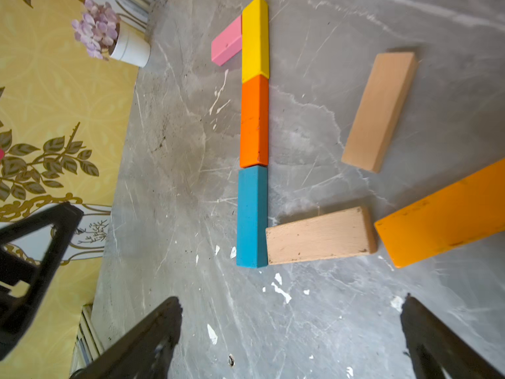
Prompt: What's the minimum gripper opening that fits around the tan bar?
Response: 2.8 cm

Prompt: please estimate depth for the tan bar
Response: 15.3 cm

